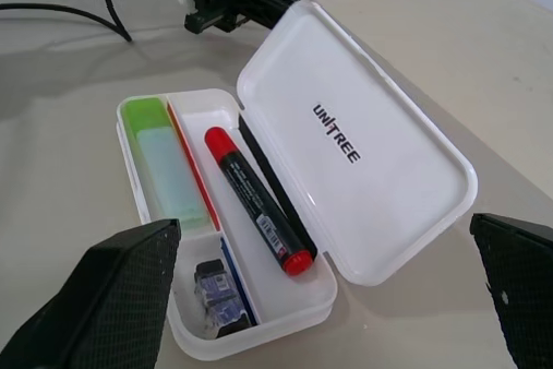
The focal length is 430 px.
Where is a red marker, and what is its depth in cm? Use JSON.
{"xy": [292, 256], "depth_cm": 23.6}
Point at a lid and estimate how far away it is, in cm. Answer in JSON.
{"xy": [375, 181], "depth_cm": 23.2}
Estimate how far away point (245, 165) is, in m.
0.275
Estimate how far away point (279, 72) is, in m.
0.296
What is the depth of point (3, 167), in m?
0.270
